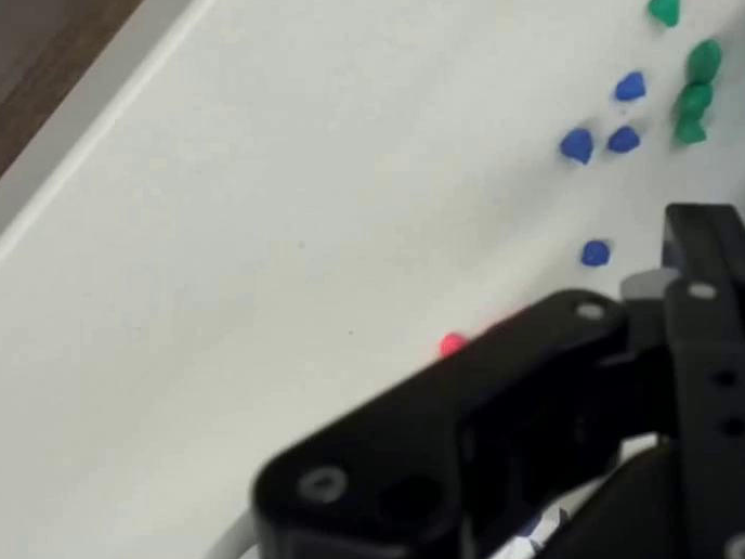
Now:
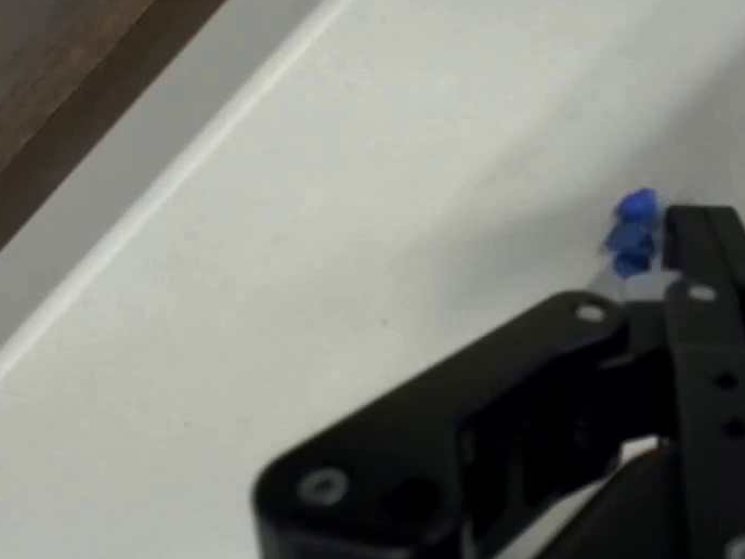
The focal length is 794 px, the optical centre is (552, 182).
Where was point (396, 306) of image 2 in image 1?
[311, 230]
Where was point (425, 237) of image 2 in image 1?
[329, 171]
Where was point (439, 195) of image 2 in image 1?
[337, 134]
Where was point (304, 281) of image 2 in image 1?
[228, 206]
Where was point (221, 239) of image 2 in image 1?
[153, 170]
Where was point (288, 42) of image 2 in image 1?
[193, 6]
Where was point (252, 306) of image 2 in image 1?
[185, 227]
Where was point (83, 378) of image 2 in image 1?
[50, 285]
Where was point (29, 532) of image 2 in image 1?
[16, 417]
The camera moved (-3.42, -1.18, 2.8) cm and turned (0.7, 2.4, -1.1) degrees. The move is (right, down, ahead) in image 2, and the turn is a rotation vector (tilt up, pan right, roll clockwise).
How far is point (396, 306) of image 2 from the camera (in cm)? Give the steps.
In image 1: (311, 230)
Lens distortion: small
Corrected for the turn = (311, 230) rotated by (-0.7, -2.4, 1.1) degrees = (273, 235)
Disparity in x = 273 - 396 = -123 px
Pixels from centre = 273 - 552 = -279 px
Depth = (focal length * move right - pixels from centre * move ahead) / disparity = (794 * (-3.42) - (-279) * 2.8) / (-123) = (-2715.48 - (-781.2)) / (-123) = -1934.28 / (-123) = 15.7 cm
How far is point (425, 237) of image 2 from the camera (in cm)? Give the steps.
In image 1: (329, 171)
Lens distortion: small
Corrected for the turn = (329, 171) rotated by (-0.7, -2.4, 1.1) degrees = (293, 176)
Disparity in x = 293 - 425 = -132 px
Pixels from centre = 293 - 552 = -259 px
Depth = (focal length * move right - pixels from centre * move ahead) / disparity = (794 * (-3.42) - (-259) * 2.8) / (-132) = (-2715.48 - (-725.2)) / (-132) = -1990.28 / (-132) = 15.1 cm
